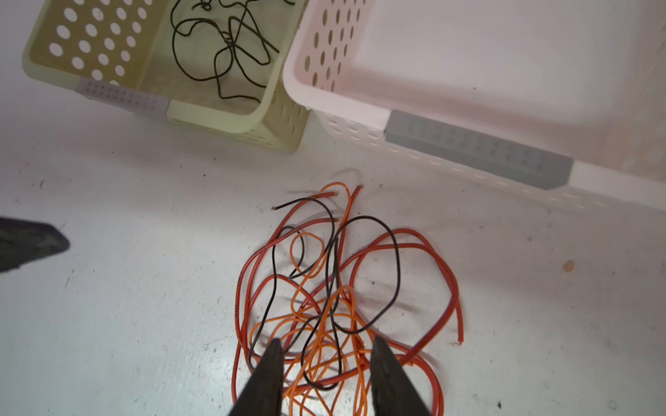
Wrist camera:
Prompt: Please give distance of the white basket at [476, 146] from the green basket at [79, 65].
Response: My estimate is 12.3 in.

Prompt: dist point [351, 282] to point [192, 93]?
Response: About 8.8 in apart.

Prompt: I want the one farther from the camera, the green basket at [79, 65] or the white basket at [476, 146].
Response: Farther: the green basket

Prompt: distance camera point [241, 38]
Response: Approximately 9.9 in.

